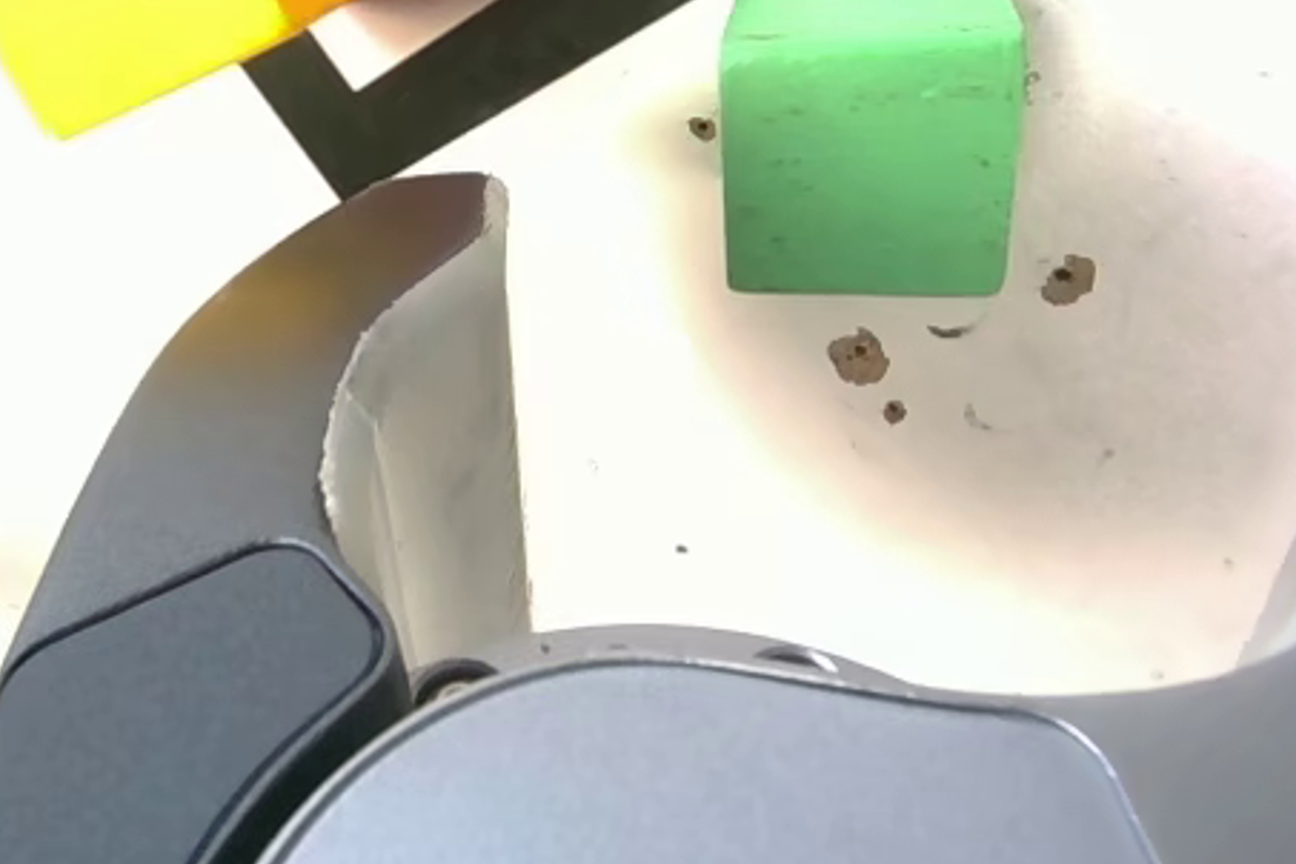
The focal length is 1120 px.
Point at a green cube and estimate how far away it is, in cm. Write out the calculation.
Position in the image: (871, 87)
Opposite edges: (722, 131), (1019, 131)
Apparent span = 1019 − 722 = 297 px
Actual span ≈ 4.0 cm
Depth = focal length × actual span / apparent span = 1120 × 4.0 / 297 = 15.1 cm
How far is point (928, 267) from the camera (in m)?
0.164
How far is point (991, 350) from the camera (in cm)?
21.1
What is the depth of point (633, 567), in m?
0.262
